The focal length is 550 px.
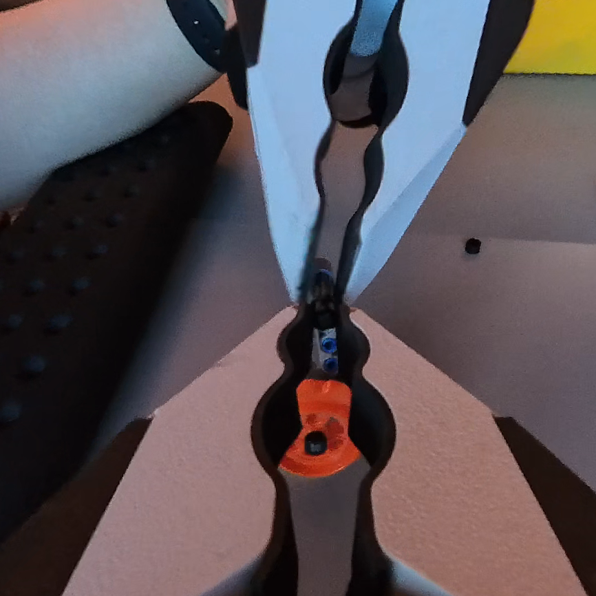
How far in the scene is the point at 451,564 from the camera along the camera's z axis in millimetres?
66

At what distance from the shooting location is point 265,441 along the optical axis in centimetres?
9.2

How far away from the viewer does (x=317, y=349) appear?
158 millimetres

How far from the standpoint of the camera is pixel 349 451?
171 mm

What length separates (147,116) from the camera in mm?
319

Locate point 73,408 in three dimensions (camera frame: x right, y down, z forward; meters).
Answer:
(-0.085, 0.044, 0.215)

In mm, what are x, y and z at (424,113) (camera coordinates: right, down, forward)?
(37, -51, 162)

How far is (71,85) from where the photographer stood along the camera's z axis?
30.4cm

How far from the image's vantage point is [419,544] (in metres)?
0.069

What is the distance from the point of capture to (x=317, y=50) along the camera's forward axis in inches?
6.36

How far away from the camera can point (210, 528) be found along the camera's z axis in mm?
73
